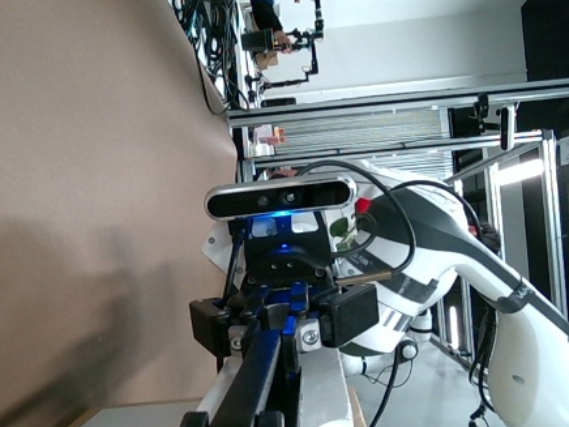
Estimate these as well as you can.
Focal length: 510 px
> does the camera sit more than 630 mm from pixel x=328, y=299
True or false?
false
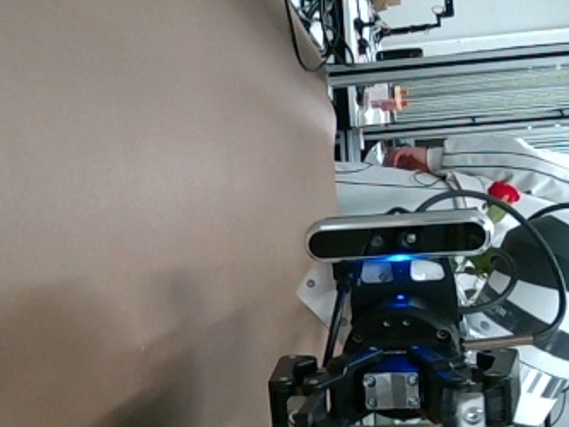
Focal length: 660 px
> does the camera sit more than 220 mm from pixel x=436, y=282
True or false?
true
